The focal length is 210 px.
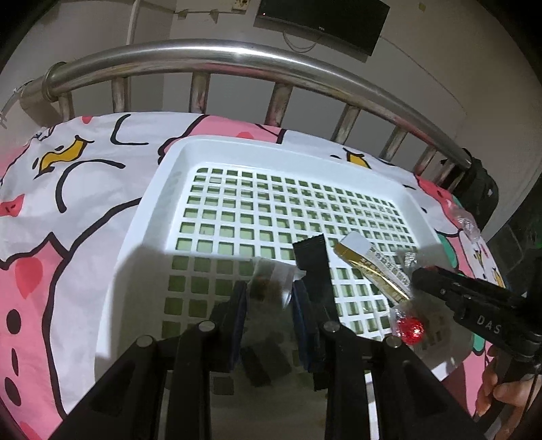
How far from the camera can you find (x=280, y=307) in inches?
4.92

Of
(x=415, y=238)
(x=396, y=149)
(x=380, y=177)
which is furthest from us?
(x=396, y=149)

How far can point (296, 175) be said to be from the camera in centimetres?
23.1

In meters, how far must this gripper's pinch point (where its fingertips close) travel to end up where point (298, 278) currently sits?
0.021

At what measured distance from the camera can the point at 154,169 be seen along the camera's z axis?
0.647 feet

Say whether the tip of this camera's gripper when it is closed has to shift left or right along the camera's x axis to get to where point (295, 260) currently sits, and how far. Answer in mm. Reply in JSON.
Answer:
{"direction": "right", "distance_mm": 21}

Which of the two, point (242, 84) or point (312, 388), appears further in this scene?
point (242, 84)

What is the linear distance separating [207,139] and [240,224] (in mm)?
106

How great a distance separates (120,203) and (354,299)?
0.217 metres

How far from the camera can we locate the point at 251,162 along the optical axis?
0.714 ft

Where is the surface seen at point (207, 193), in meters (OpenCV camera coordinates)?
(-0.054, -0.036, 0.180)

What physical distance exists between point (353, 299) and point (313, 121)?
323 millimetres

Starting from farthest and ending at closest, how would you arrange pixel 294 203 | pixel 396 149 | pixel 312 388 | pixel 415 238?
pixel 396 149
pixel 415 238
pixel 294 203
pixel 312 388

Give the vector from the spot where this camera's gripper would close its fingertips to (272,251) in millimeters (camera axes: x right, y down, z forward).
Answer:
(4, -21, 27)

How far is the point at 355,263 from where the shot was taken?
0.164 m

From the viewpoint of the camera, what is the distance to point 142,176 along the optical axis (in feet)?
0.606

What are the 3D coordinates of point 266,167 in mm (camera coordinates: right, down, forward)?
(-2, -74, 222)

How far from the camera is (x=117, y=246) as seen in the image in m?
0.131

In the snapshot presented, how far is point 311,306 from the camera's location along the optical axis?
0.091 m

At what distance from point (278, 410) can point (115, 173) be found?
248 millimetres

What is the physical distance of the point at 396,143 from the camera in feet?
1.229

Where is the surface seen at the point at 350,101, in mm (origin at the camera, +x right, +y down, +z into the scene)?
(146, -235, 294)

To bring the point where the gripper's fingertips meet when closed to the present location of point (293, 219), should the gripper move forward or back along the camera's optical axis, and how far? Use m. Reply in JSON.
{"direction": "forward", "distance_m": 0.055}

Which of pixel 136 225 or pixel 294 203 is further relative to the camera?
pixel 294 203

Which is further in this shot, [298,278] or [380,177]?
[380,177]

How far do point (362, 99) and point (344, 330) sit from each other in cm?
37.8

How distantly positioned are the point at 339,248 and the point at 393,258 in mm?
72
